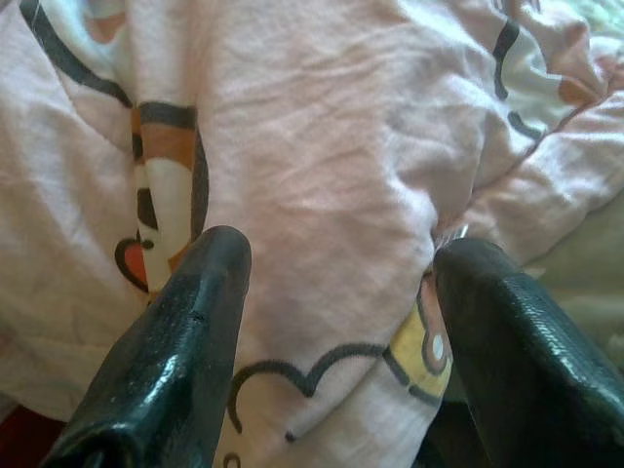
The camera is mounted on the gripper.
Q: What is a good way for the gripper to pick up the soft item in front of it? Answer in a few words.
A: Pinch a raised fold and lift gently.
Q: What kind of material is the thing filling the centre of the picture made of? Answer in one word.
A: Fabric
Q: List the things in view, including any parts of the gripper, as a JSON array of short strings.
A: ["pink cartoon-print fabric", "left dark gripper finger", "right dark gripper finger", "pale green surface or fabric"]
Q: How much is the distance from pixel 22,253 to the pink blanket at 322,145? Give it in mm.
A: About 152 mm.
